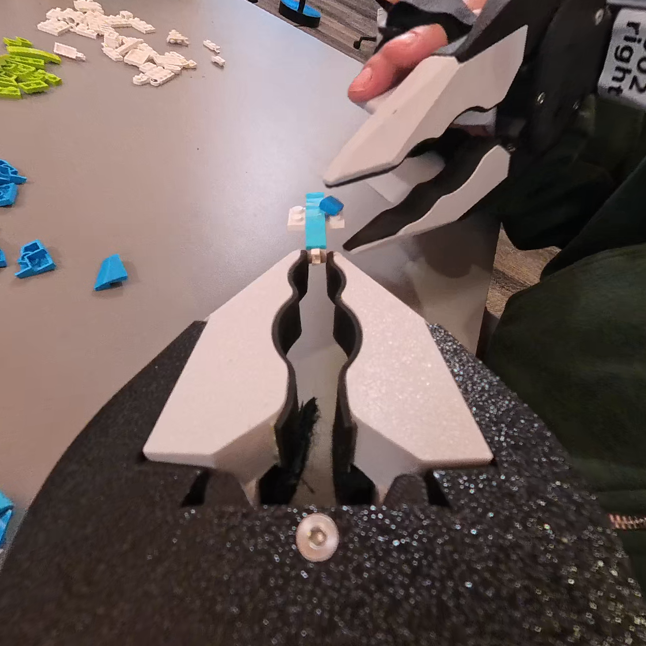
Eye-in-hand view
The distance between the lens and the grey tabletop at pixel (146, 150) is 24.0 centimeters.
In the comparison between the small lego sub-assembly at pixel (314, 222) and the single blue wedge at pixel (110, 272), the closer to the camera is the small lego sub-assembly.
The dark green sleeve at pixel (624, 348) is at a depth of 19.1 centimeters.
The distance from the camera to the spot at (321, 556) comes out to 5.5 centimeters.
Measured from the camera, the spot at (630, 110) is 24.7 centimeters away.
In this image, the depth of the spot at (252, 356) is roughly 8.6 centimeters.
Between the spot at (348, 131) and the spot at (450, 408), the object deeper in the scene is the spot at (348, 131).
